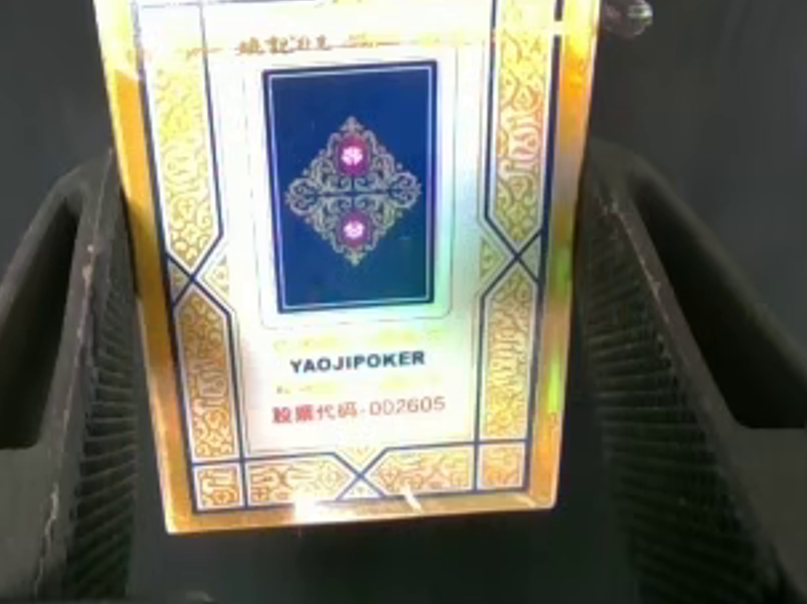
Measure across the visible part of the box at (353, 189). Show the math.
Actual span ≈ 5.6 cm
Edges: (126, 204), (575, 175)
Span in the image = √((575 − 126)² + (204 − 175)²) = 450 px
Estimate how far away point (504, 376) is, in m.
0.118
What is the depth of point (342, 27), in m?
0.098
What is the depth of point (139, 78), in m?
0.100
